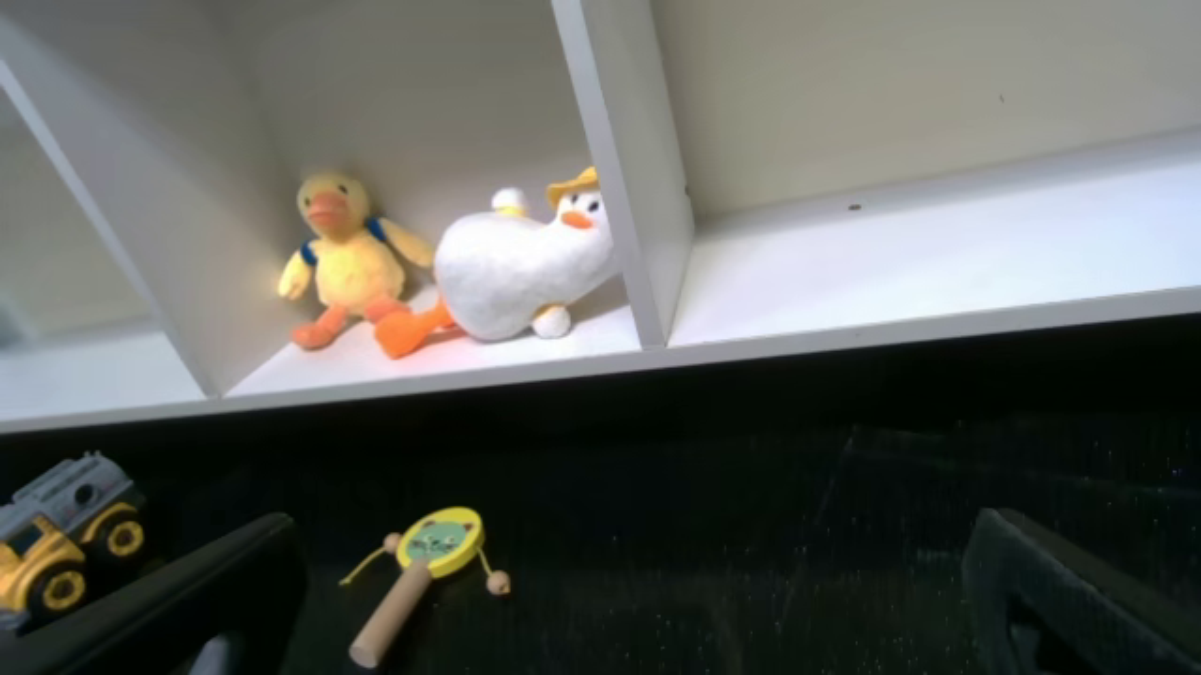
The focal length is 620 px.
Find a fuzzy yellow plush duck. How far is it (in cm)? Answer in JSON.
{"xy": [351, 263], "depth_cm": 45.4}
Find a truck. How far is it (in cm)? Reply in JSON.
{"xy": [72, 531], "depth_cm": 40.5}
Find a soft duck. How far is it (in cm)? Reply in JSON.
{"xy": [518, 265], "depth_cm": 34.2}
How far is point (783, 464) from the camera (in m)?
0.349
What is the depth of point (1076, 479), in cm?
28.8
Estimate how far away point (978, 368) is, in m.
0.375
